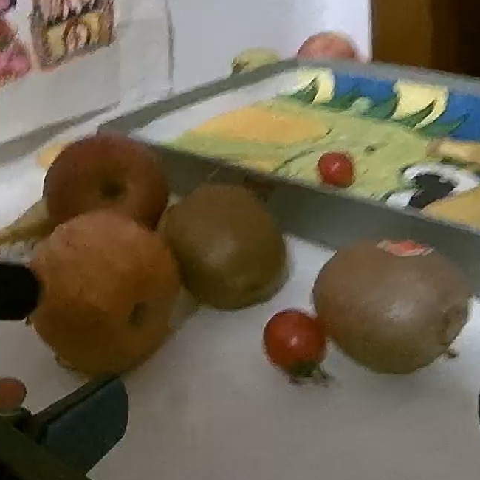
* **object width the cherry tomato:** 0.026 meters
